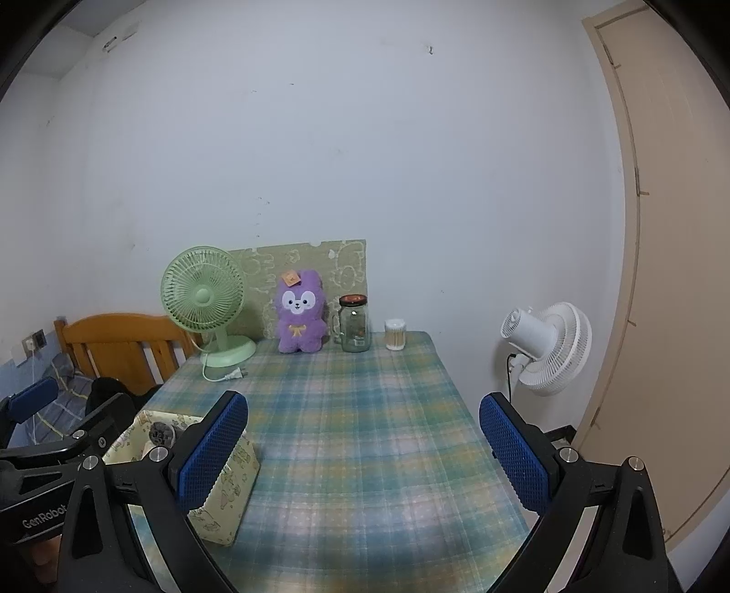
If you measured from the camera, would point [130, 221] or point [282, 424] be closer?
point [282, 424]
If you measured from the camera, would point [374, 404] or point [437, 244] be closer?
point [374, 404]
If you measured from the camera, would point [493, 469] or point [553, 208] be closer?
point [493, 469]
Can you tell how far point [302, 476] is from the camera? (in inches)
14.4
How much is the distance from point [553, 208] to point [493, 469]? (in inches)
33.0
